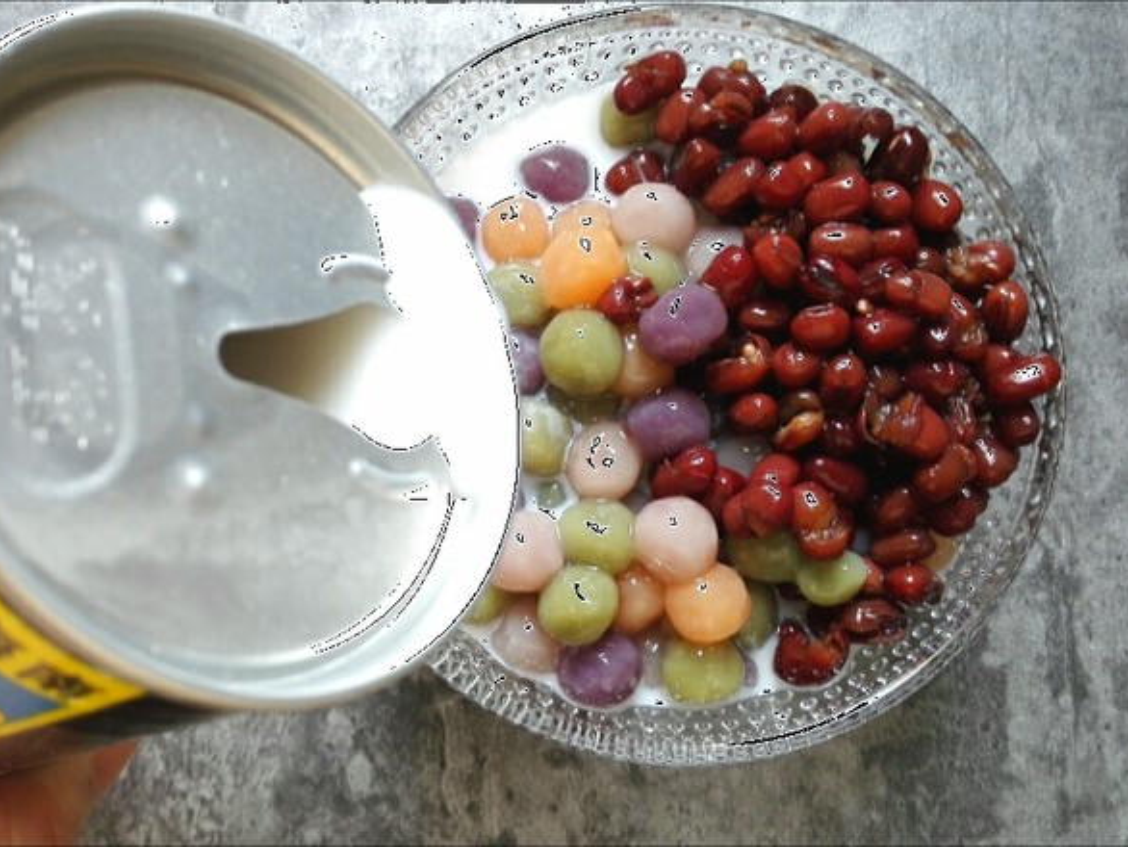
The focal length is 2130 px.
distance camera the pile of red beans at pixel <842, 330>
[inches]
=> Approximately 16.7 in.
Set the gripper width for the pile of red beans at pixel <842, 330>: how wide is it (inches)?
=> About 2.8 in across.
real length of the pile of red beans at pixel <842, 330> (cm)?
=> It's 11.5 cm long.
